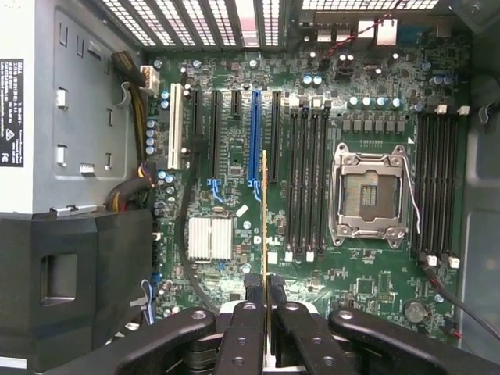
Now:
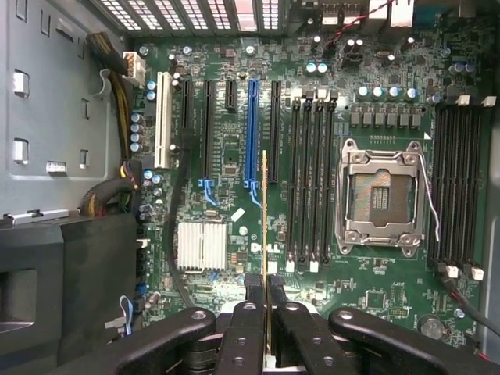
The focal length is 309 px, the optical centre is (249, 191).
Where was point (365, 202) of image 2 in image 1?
[355, 199]
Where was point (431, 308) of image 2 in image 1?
[414, 293]
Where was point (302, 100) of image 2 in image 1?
[300, 108]
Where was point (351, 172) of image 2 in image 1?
[343, 172]
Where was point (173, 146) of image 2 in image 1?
[184, 149]
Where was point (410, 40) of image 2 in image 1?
[395, 55]
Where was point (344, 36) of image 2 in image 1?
[337, 51]
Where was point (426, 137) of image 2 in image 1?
[409, 141]
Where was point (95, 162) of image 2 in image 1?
[117, 164]
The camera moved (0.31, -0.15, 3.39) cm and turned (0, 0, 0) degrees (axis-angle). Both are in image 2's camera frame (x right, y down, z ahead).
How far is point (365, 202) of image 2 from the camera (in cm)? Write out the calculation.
In image 1: (355, 199)
Lens distortion: small
With the camera's turn undone = (355, 199) rotated by (0, 0, 0) degrees = (355, 199)
Disparity in x = 355 - 365 = -10 px
Pixels from centre = 355 - 249 = 106 px
Depth = (focal length * move right - pixels from centre * move ahead) / disparity = (309 * 0.31 - 106 * 3.39) / (-10) = (95.79 - 359.34) / (-10) = -263.55 / (-10) = 26.4 cm
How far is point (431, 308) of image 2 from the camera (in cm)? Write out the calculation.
In image 1: (414, 293)
Lens distortion: small
With the camera's turn undone = (414, 293) rotated by (0, 0, 0) degrees = (414, 293)
Disparity in x = 414 - 431 = -17 px
Pixels from centre = 414 - 249 = 165 px
Depth = (focal length * move right - pixels from centre * move ahead) / disparity = (309 * 0.31 - 165 * 3.39) / (-17) = (95.79 - 559.35) / (-17) = -463.56 / (-17) = 27.3 cm
